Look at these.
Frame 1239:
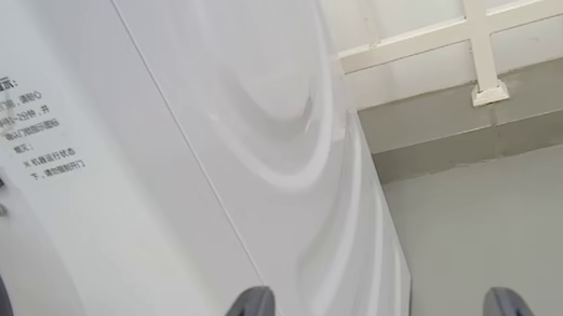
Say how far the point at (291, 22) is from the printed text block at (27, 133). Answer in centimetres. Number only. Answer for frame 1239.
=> 33.6
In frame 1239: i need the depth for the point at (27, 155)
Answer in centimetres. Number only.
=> 27.8
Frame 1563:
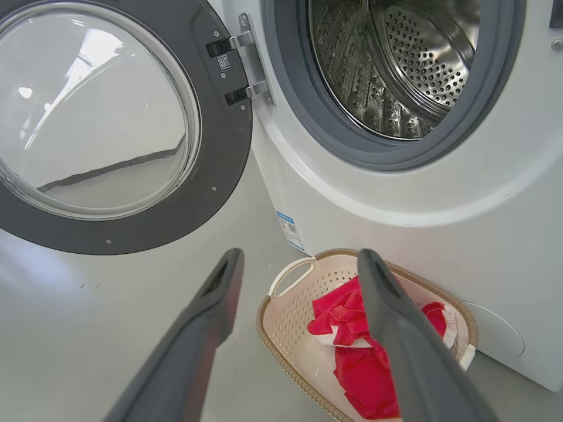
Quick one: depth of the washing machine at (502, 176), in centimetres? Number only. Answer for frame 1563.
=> 29.5
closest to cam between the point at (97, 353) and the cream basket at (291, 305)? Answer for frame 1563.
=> cream basket at (291, 305)
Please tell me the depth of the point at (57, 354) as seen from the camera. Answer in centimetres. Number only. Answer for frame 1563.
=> 77.4
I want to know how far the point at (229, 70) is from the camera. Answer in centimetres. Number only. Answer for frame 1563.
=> 50.2
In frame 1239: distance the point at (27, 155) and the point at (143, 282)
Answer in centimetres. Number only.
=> 8.5
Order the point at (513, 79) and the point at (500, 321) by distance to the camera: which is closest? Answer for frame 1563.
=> point at (513, 79)
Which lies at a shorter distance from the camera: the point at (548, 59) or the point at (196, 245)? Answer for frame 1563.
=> point at (548, 59)
